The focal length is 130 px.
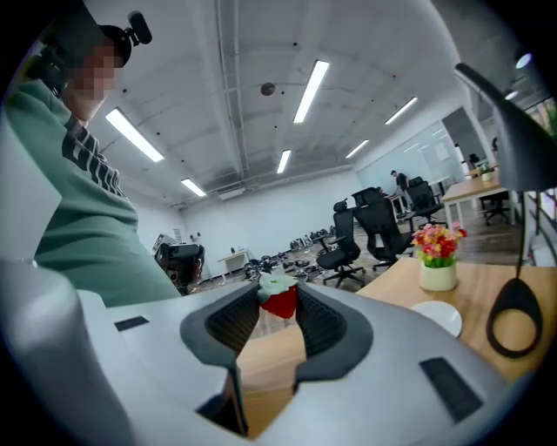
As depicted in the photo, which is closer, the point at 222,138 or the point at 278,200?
the point at 222,138

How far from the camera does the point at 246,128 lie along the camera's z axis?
2759 mm

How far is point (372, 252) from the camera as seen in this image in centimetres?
138.2

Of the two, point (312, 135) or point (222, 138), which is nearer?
point (222, 138)

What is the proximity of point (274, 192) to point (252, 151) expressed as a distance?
1.973 metres

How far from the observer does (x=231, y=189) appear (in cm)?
449.5

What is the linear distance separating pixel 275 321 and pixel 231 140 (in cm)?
361.9

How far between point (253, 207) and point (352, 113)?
4870 mm

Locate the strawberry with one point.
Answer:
(281, 301)

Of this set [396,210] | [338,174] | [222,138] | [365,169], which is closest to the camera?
[222,138]

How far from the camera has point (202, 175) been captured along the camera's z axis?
361.8 centimetres

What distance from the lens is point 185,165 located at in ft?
9.264

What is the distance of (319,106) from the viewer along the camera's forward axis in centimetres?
275.7

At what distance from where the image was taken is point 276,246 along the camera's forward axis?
500.9cm

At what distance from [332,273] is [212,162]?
3983 mm

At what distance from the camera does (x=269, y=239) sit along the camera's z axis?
5015mm

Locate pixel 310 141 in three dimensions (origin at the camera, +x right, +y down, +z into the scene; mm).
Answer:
(1117, -2887, 4334)

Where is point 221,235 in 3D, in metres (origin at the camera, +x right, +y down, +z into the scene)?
(-2.221, 0.581, 4.762)
